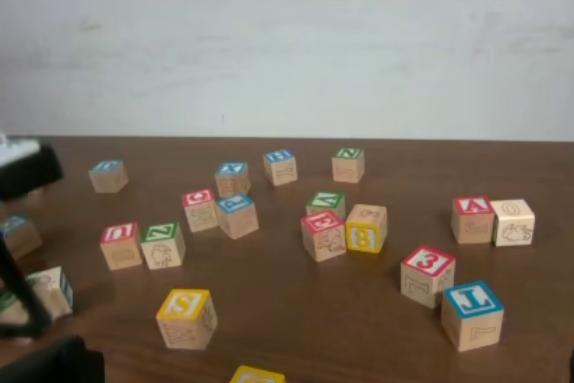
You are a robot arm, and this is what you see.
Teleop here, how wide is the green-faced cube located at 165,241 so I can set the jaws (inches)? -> Roughly 1.4in.
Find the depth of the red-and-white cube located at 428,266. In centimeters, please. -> Roughly 33.7cm.
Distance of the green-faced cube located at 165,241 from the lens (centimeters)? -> Roughly 40.5cm.
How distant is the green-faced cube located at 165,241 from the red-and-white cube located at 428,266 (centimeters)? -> Roughly 22.8cm.
